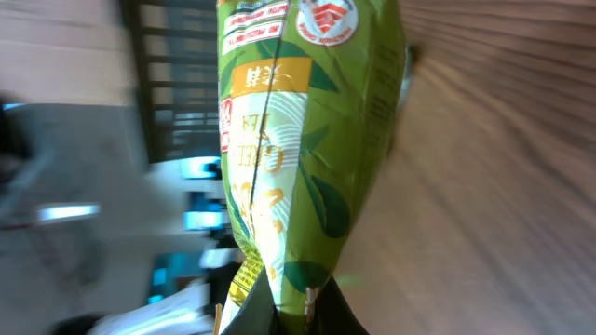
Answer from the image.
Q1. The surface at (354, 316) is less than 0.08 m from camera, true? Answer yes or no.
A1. yes

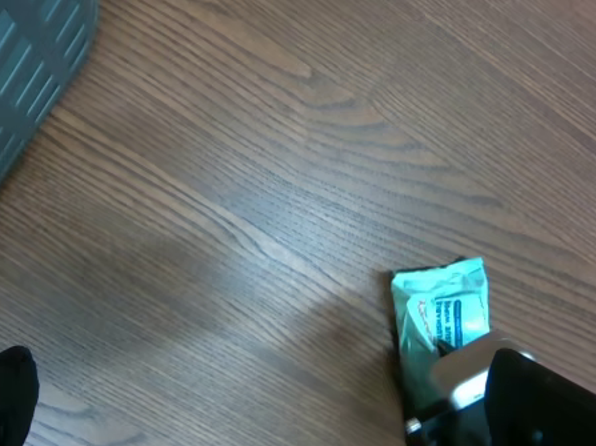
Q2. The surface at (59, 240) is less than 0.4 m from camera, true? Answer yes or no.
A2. yes

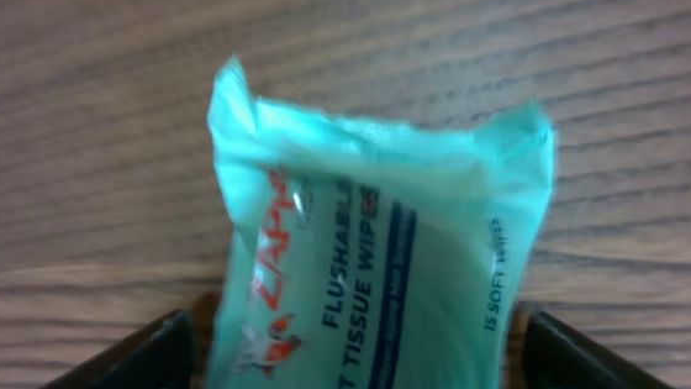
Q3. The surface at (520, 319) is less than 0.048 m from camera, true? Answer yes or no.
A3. no

